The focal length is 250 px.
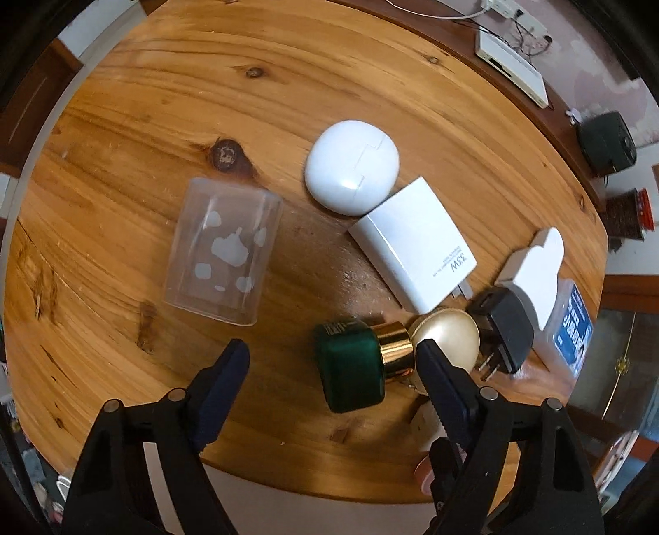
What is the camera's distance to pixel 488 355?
136 mm

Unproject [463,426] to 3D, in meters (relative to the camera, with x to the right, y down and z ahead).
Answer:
(0.041, 0.047, 0.061)

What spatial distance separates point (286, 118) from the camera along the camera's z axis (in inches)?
5.06

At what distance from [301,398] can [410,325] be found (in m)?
0.075

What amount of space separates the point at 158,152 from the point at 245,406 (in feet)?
0.540

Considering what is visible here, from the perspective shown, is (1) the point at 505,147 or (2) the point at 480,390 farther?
(1) the point at 505,147

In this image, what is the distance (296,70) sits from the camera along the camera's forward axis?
0.128 meters

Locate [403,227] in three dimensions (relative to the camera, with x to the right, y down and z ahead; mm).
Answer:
(33, -22, 111)

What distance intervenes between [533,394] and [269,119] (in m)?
0.310

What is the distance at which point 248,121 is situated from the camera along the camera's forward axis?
125mm

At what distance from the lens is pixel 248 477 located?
0.419 ft

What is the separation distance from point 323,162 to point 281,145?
36 millimetres

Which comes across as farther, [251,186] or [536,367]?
[536,367]

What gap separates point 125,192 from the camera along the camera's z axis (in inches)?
4.51

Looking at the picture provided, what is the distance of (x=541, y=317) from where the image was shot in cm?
13.1

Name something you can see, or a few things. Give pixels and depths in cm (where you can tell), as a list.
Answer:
- white earbud case (352, 166): 11.2 cm
- white charger (412, 246): 11.1 cm
- clear plastic box (222, 251)
- gold collar (395, 351): 10.6 cm
- wooden table (288, 82): 12.8 cm
- gold round compact (446, 341): 12.6 cm

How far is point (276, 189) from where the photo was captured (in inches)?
5.06

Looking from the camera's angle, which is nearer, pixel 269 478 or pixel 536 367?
pixel 269 478
